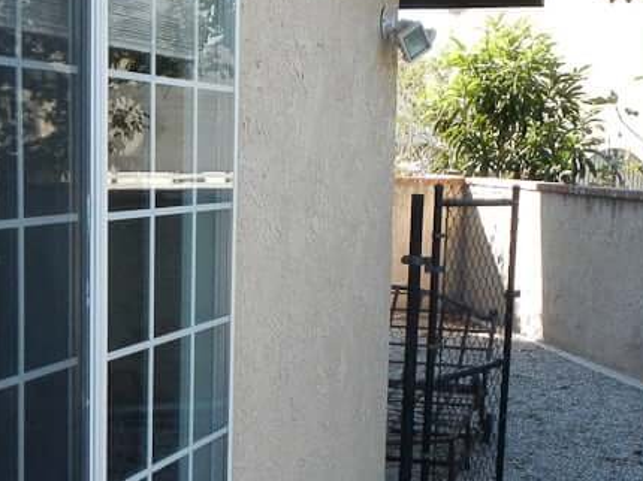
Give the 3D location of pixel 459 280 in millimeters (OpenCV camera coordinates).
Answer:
(1762, 516, 16449)

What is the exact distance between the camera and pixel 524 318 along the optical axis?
1603cm

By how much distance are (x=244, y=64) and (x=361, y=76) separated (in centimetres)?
177

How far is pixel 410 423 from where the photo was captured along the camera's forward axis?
6.90 metres

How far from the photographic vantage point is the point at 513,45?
1879 cm

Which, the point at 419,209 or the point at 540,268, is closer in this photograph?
the point at 419,209

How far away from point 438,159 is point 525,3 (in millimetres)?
12561

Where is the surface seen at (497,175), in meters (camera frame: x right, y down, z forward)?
(2.51, -0.93, 18.53)

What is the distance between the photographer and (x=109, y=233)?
11.4 ft

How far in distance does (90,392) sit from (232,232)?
47.5 inches

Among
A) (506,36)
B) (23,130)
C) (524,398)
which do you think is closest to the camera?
(23,130)

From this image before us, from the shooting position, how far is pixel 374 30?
253 inches

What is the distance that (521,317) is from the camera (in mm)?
16071

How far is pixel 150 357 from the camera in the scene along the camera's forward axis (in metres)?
3.81

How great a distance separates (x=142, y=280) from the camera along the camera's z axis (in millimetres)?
3755

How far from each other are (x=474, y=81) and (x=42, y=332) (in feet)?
51.6

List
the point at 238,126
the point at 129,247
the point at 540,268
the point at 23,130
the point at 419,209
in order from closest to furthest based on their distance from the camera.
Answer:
the point at 23,130 < the point at 129,247 < the point at 238,126 < the point at 419,209 < the point at 540,268

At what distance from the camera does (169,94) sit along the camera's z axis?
152 inches

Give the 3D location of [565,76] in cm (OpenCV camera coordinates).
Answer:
(346, -232, 1850)

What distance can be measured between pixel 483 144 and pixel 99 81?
51.1 ft

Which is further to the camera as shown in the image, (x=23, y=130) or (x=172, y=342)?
(x=172, y=342)

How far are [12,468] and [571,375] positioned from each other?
10.8m
